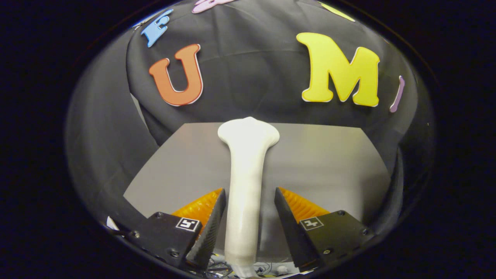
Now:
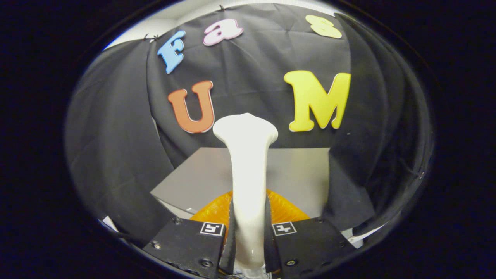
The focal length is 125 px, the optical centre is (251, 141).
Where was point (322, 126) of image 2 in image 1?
[342, 99]
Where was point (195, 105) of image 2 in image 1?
[179, 73]
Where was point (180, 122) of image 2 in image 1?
[163, 95]
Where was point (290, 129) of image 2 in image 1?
[303, 98]
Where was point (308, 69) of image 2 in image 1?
[326, 34]
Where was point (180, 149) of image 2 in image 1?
[166, 126]
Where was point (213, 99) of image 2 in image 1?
[201, 63]
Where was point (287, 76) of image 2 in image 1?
[301, 36]
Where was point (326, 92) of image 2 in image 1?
[348, 61]
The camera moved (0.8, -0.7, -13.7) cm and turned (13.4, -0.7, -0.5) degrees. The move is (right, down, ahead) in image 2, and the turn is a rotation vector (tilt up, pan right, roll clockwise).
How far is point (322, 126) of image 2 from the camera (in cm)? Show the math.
In image 1: (342, 99)
Lens distortion: too large to triangulate
Estimated depth ≈ 49.9 cm
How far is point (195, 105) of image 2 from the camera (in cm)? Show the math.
In image 1: (179, 73)
Lens distortion: too large to triangulate
Estimated depth ≈ 52.6 cm
